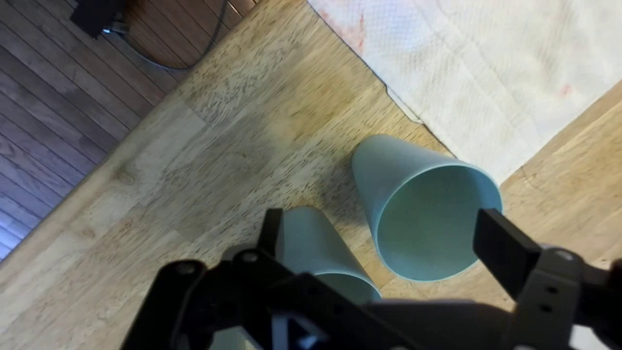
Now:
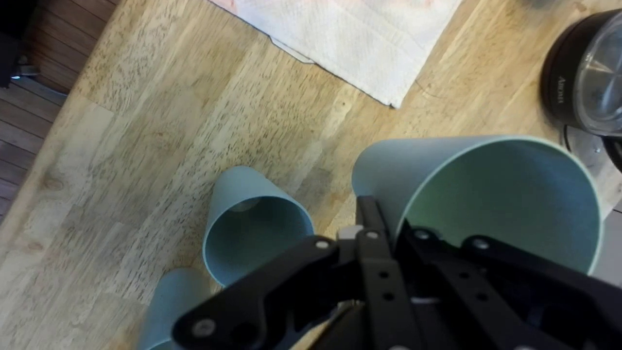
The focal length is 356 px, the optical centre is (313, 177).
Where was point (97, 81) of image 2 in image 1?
[200, 88]
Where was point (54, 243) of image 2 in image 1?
[107, 234]
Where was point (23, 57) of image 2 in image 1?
[119, 14]
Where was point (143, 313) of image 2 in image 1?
hidden
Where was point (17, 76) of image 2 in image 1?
[108, 30]
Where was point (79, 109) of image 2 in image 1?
[175, 111]
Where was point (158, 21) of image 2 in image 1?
[280, 44]
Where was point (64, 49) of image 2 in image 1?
[155, 17]
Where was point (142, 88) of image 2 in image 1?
[242, 106]
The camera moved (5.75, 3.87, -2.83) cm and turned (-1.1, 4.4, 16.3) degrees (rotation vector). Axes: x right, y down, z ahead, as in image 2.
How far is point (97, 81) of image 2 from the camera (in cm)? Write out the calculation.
Match in image 1: (200, 88)
Lens distortion: small
With the camera's turn undone = (200, 88) rotated by (1.1, -4.4, -16.3) degrees = (146, 119)
Shift in x = 146 − 97 = 49 px
Pixels from centre = 146 − 313 = -167 px
Depth = (focal length × move right − pixels from centre × move ahead) ÷ shift = (356 × 5.75 − (-167) × (-2.83)) ÷ 49 = (2047 − 472.61) ÷ 49 = 1574.39 ÷ 49 = 32.1 cm
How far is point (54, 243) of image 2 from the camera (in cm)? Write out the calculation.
Match in image 1: (107, 234)
Lens distortion: small
With the camera's turn undone = (107, 234) rotated by (1.1, -4.4, -16.3) degrees = (95, 291)
Shift in y = 291 − 243 = 48 px
Pixels from centre = 291 − 177 = 114 px
Depth = (focal length × move down − pixels from centre × move ahead) ÷ shift = (356 × 3.87 − 114 × (-2.83)) ÷ 48 = (1377.72 − (-322.62)) ÷ 48 = 1700.34 ÷ 48 = 35.4 cm
